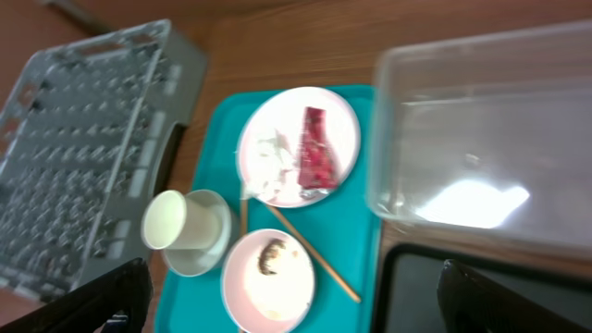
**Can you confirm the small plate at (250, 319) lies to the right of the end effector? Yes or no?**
no

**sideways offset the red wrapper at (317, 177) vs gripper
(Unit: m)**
0.030 to the right

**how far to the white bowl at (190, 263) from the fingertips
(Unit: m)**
0.386

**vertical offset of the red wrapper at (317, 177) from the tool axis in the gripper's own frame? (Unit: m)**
0.106 down

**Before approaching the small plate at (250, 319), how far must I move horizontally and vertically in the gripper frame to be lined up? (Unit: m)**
0.054 to the left, 0.250 down

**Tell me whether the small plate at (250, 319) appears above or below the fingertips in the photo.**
below

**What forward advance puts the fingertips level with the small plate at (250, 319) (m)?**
0.180

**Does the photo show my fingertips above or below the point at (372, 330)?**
above

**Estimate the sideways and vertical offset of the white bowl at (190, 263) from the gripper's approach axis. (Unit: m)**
0.152 to the left, 0.238 down

